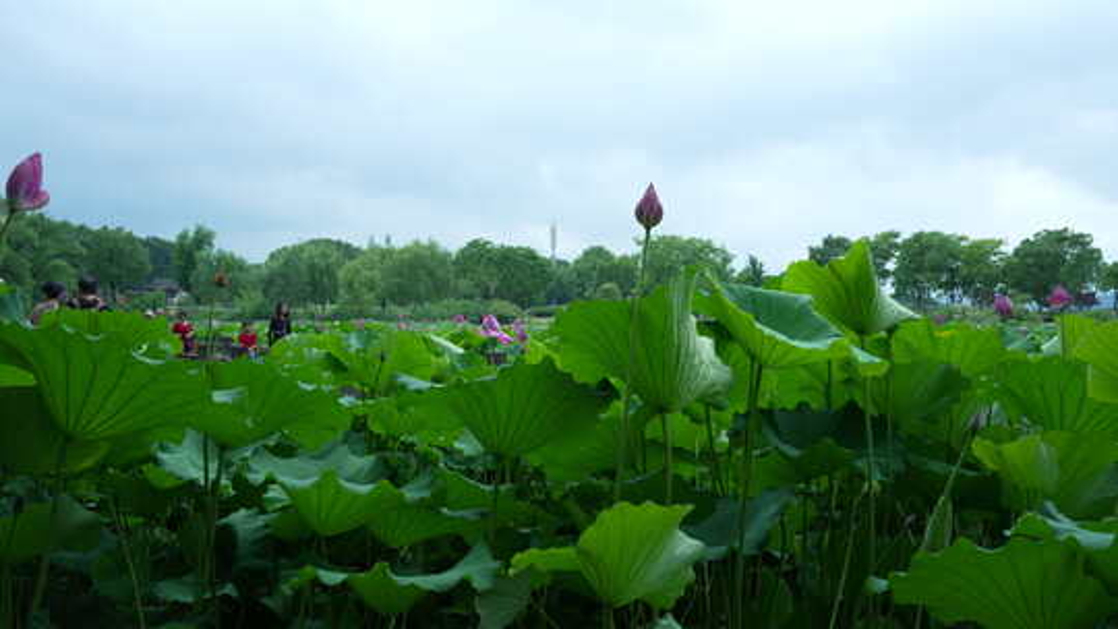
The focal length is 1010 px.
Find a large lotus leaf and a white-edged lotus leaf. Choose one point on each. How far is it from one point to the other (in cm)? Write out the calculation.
Large lotus leaf: at (520, 406), depth ≈ 249.6 cm
White-edged lotus leaf: at (628, 555), depth ≈ 218.3 cm
Gap across the image ≈ 38.1 cm
Depth gap = 249.6 - 218.3 = 31.3 cm
Distance = √(gap across the image² + depth gap²) = √(38.1² + 31.3²) = 49.3 cm
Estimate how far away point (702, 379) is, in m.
2.387
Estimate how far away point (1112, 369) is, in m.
2.426
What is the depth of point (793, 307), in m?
2.494
